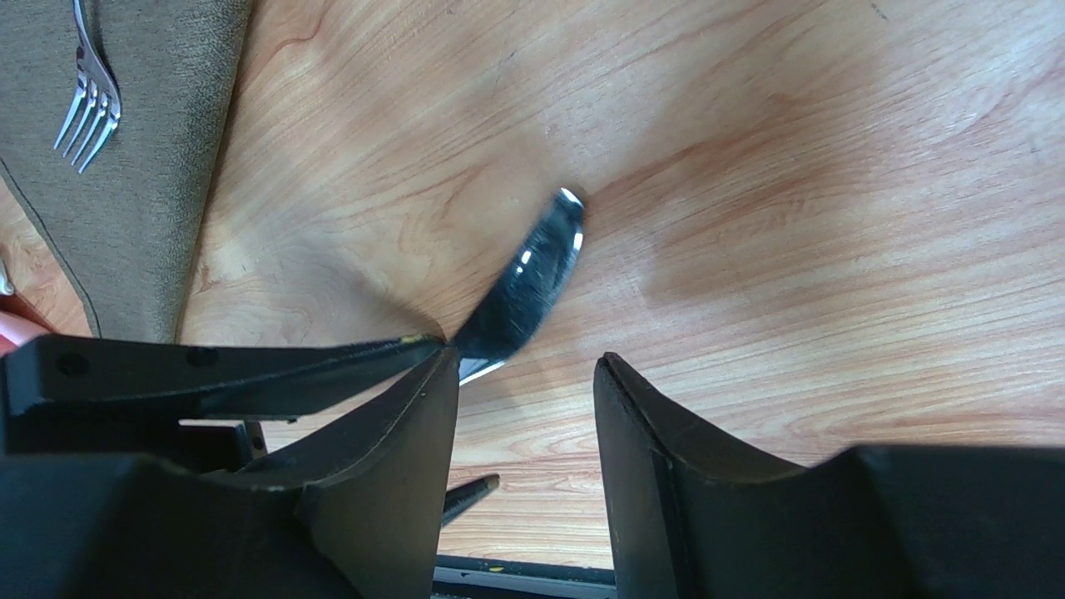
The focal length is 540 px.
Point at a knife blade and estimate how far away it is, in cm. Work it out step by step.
Location: (532, 281)
Opposite edges: (500, 275), (550, 310)
Size in pixels = √((550 − 500)² + (310 − 275)²) = 61 px
Actual size ≈ 2.1 cm
Distance from the camera = focal length × actual size / size in pixels = 540 × 2.1 / 61 = 18.6 cm
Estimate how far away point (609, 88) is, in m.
0.135
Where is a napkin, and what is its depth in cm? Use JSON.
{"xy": [138, 162], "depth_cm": 23.3}
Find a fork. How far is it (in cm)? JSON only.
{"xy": [90, 100], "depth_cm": 23.0}
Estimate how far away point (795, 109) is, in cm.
11.9
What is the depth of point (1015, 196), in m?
0.110
